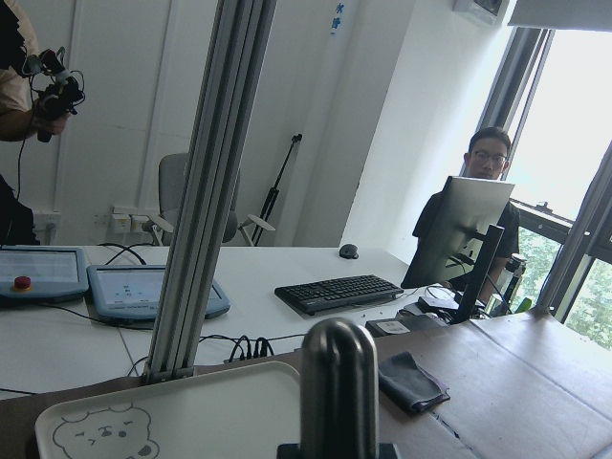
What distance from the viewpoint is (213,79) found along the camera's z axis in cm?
53.0

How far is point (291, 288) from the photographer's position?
4.193 feet

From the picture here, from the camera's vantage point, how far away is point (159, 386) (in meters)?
0.622

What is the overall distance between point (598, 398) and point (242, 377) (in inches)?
31.25

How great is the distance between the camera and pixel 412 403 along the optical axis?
0.750m

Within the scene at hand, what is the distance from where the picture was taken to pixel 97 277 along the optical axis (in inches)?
41.27

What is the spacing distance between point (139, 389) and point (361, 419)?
0.570m

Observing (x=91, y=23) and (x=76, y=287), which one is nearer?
(x=76, y=287)

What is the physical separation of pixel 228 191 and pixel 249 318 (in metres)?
0.566

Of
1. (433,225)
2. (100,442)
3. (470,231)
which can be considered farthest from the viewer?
(470,231)

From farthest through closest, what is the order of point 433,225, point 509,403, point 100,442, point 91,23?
point 91,23 → point 433,225 → point 509,403 → point 100,442

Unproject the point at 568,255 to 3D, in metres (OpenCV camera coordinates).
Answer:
(0.780, 0.071, 1.323)

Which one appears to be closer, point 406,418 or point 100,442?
point 100,442

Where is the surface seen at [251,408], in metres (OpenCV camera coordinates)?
(-0.079, 0.257, 0.647)

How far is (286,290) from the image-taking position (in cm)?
125.3

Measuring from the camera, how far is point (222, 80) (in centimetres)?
53.2

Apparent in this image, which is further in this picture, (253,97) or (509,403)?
(509,403)

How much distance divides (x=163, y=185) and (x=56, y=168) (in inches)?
26.29

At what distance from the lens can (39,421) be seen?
1.693 ft

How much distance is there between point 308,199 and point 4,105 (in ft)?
5.940

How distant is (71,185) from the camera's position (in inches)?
92.12

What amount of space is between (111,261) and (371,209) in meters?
1.788

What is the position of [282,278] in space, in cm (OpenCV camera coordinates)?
(-7.4, 14.4, 137.2)
